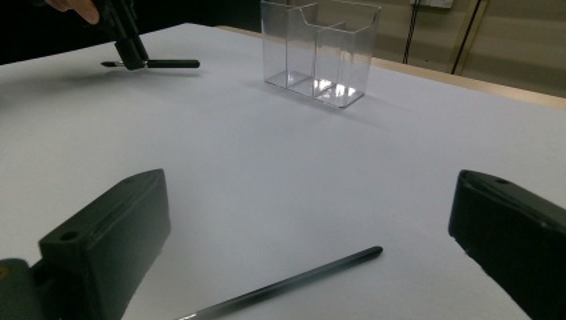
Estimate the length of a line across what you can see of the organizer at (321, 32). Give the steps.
True size ~ 13.2 cm
Opposite edges: (263, 44), (370, 58)
Size in the image = sqrt((370 - 263)**2 + (58 - 44)**2) = 108 px
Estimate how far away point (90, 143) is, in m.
0.282
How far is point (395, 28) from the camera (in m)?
1.375
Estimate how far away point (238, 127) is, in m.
0.305
